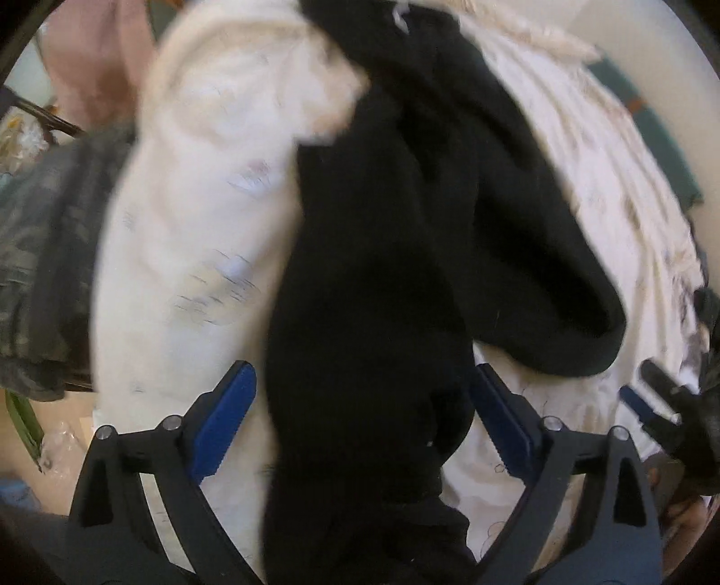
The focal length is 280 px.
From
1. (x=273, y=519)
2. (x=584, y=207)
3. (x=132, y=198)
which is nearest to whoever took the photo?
(x=273, y=519)

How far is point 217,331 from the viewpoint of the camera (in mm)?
156

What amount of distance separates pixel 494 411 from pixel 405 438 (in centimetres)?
7.5

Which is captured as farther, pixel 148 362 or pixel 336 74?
pixel 336 74

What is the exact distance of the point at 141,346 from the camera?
136 millimetres

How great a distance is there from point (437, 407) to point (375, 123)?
213 millimetres

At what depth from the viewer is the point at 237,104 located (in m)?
0.198

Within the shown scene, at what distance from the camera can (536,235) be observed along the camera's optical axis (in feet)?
0.625

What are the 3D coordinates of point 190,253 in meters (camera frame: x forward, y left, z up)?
(0.159, 0.114, 0.023)

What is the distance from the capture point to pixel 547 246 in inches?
7.38

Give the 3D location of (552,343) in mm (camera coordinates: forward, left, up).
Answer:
(178, -150, -43)

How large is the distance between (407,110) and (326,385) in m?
0.235

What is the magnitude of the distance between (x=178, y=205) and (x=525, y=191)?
29.1 centimetres

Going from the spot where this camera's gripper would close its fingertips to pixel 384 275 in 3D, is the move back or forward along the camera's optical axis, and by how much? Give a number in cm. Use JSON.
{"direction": "forward", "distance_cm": 3.4}

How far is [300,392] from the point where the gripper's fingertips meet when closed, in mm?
44

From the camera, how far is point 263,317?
0.165 metres

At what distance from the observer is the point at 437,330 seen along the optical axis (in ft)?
0.534

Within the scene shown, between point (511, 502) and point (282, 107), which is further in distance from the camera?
point (282, 107)

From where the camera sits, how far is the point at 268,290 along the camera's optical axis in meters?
0.170

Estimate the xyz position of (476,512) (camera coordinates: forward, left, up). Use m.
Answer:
(0.153, -0.092, -0.178)

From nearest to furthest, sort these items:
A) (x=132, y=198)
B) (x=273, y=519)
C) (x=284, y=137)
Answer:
(x=273, y=519) < (x=132, y=198) < (x=284, y=137)

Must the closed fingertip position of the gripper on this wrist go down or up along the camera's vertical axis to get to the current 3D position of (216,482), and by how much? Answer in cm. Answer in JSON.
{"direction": "down", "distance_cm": 8.9}

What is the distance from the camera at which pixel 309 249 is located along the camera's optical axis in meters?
0.168

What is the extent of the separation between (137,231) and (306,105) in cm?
18.8

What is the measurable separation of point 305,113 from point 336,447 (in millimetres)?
267

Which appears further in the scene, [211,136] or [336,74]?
[336,74]

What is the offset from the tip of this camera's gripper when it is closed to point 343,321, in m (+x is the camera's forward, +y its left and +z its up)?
(0.027, 0.010, 0.016)
